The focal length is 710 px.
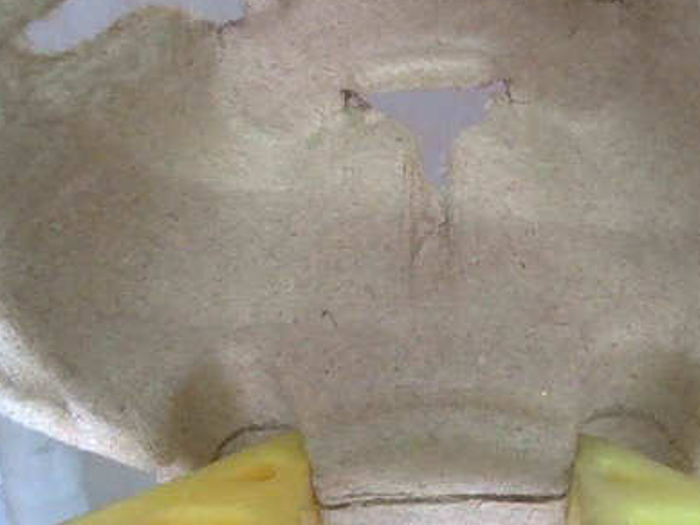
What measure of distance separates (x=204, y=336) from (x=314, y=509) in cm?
2.8

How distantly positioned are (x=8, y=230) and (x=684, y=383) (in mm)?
86

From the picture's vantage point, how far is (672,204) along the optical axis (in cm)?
9.0

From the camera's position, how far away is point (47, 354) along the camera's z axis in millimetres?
91

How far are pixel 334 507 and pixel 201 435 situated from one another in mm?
21

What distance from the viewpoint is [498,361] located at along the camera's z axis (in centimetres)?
9.2

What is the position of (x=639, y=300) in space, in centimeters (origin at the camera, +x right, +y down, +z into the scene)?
(3.8, 0.5, 9.1)

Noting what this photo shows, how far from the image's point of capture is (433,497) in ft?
0.285

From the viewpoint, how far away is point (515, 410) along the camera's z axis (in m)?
0.090

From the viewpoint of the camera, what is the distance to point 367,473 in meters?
0.086

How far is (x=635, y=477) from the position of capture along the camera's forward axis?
7.7cm

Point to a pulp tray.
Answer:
(439, 242)

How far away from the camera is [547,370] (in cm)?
9.1

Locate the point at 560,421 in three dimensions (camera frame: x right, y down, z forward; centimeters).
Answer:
(2.7, 2.0, 8.9)
